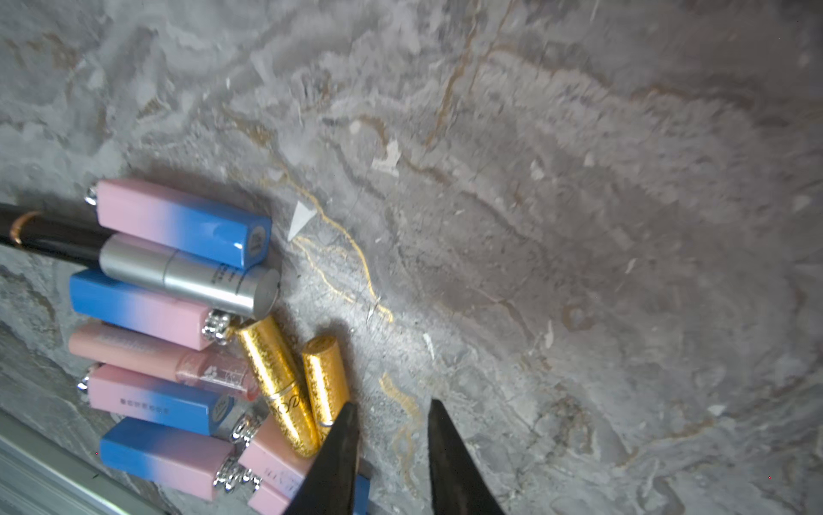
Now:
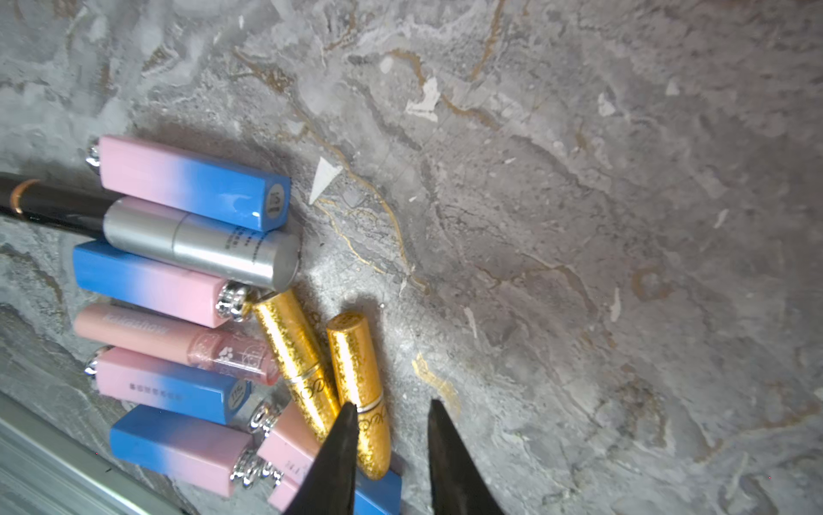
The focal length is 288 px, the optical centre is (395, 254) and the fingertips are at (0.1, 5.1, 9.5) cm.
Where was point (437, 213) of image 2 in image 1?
[399, 253]
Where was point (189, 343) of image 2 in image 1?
[177, 362]
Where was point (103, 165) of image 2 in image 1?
[100, 205]
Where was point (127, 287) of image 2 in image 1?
[120, 312]
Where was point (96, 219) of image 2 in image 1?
[92, 252]
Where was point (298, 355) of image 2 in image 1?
[276, 375]
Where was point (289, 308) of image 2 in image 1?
[268, 333]
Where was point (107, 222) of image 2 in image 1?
[103, 255]
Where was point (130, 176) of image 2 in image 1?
[125, 216]
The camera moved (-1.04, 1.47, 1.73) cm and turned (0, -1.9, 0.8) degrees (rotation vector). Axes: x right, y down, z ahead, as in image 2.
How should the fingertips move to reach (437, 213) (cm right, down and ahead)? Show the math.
Same point in image 1: (399, 253)
Lens distortion: small
Without the rotation = (399, 253) rotated by (0, 1.9, -0.8) degrees = (409, 253)
Disparity in y = 253 - 213 = 40 px
Pixels from centre = 253 - 254 = -1 px
Depth = (focal length * move down - pixels from centre * move ahead) / disparity = (288 * 1.47 - (-1) * 1.73) / 40 = (423.36 - (-1.73)) / 40 = 425.09 / 40 = 10.6 cm
Right of the camera = (x - centre x) * depth / focal length = (437 - 395) * 10.6 / 288 = 1.5 cm
Down from the camera = (y - centre y) * depth / focal length = (213 - 254) * 10.6 / 288 = -1.5 cm
Offset = (right, down, depth) - fingertips = (1.5, -1.5, 10.6) - (0.1, 5.1, 9.5) = (1.4, -6.6, 1.1) cm
Would closing now pinch that exact spot? no
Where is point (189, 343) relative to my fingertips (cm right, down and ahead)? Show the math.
Same point in image 1: (177, 362)
Lens distortion: small, but non-square pixels can throw off triangulation
Depth by eye ≈ 13.5 cm
Right of the camera ≈ -9.6 cm
Down from the camera ≈ 3.9 cm
Offset = (right, down, depth) - fingertips = (-9.6, 3.9, 13.5) - (0.1, 5.1, 9.5) = (-9.7, -1.2, 4.0) cm
Would closing now pinch that exact spot? no
